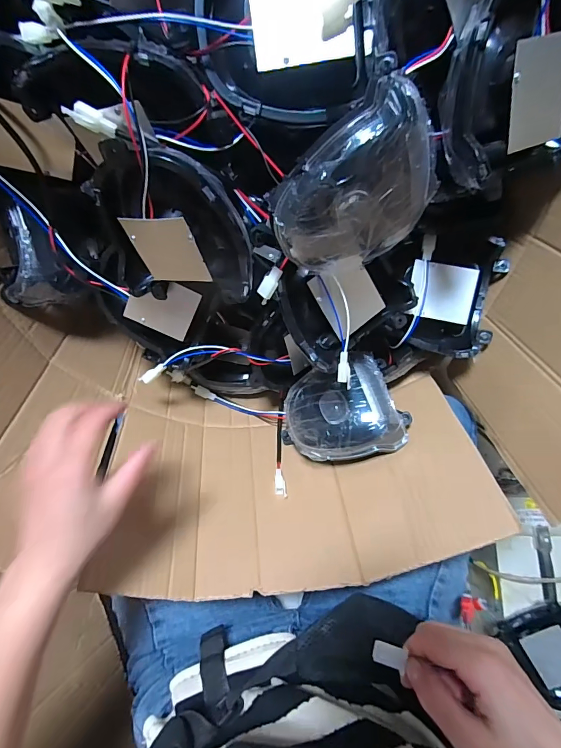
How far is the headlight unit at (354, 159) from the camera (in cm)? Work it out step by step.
Endpoints: (424, 100), (284, 255)
Physical size ≈ 17.6 cm
Size in the image = √((424 − 284)² + (255 − 100)²) = 209 px
Focal length ≈ 390 px
Distance = focal length × physical size ÷ size in the image = 390 × 17.6 ÷ 209 = 32.8 cm
